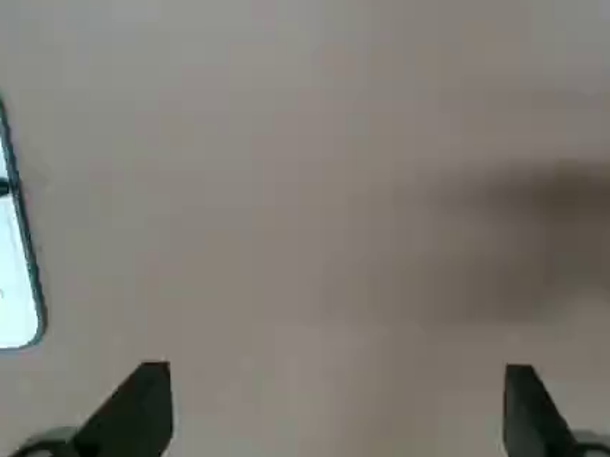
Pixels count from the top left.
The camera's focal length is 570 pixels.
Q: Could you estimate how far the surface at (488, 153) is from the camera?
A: 23.0 inches
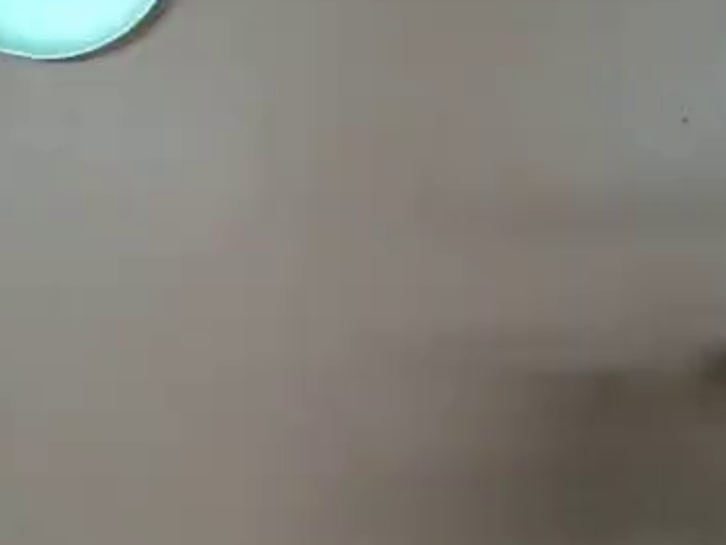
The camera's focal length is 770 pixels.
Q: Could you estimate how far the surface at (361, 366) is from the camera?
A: 22.2 inches
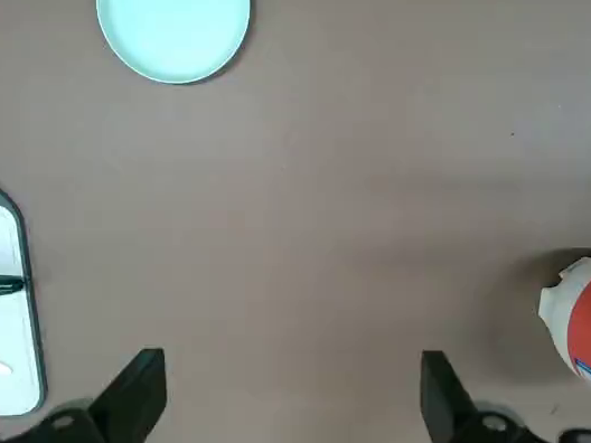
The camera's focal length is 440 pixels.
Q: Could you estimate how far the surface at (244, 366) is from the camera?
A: 24.5 inches
